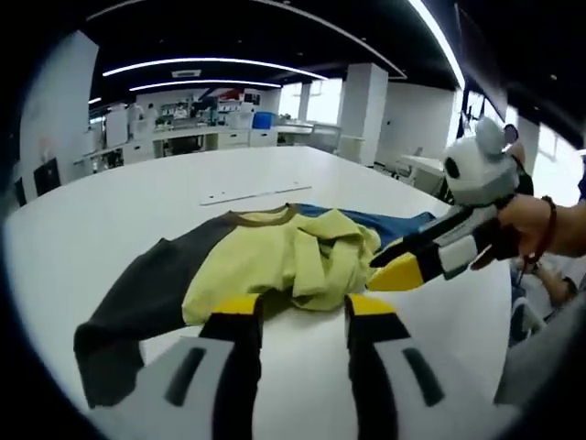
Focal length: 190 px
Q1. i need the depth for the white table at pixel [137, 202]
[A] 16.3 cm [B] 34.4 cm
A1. B

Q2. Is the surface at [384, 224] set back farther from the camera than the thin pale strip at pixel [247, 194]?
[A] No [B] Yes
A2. A

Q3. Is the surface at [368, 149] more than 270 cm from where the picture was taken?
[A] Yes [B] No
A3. A

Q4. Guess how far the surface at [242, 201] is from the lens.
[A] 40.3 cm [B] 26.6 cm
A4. A

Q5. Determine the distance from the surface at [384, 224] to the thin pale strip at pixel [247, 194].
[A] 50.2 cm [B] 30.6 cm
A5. B

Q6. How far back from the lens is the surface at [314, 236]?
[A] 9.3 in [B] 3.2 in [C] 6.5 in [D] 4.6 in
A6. A

